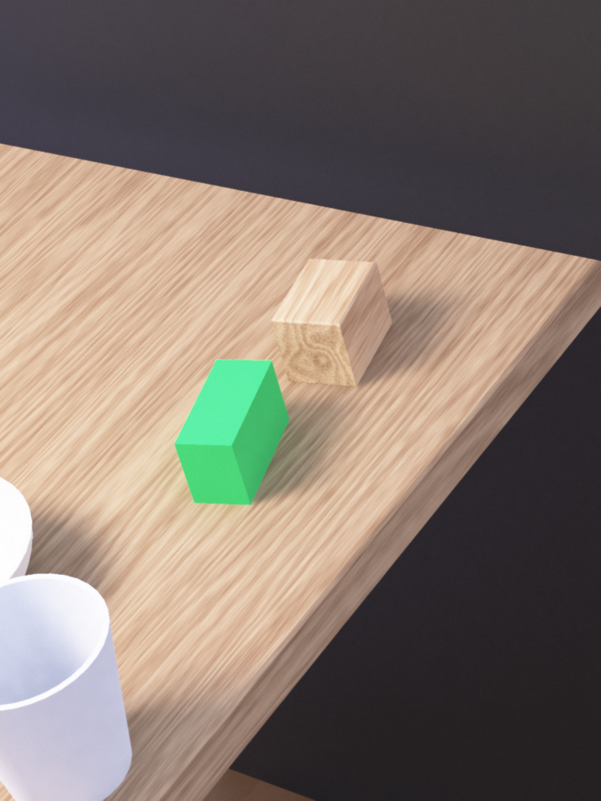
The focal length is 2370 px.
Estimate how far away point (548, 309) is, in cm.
133.0
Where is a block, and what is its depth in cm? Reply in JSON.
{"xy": [232, 432], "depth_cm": 123.9}
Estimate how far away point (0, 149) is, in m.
1.61
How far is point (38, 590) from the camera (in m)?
1.12
